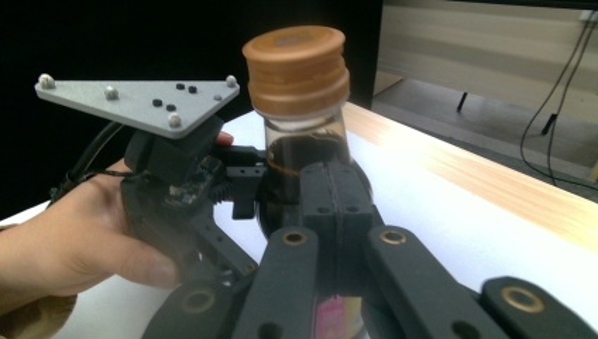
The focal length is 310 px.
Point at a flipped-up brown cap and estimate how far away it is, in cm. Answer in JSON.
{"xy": [294, 55], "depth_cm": 10.4}
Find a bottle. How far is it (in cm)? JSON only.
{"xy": [298, 88], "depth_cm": 10.9}
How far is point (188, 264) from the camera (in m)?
0.157
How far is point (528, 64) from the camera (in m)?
1.185
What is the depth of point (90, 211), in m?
0.178
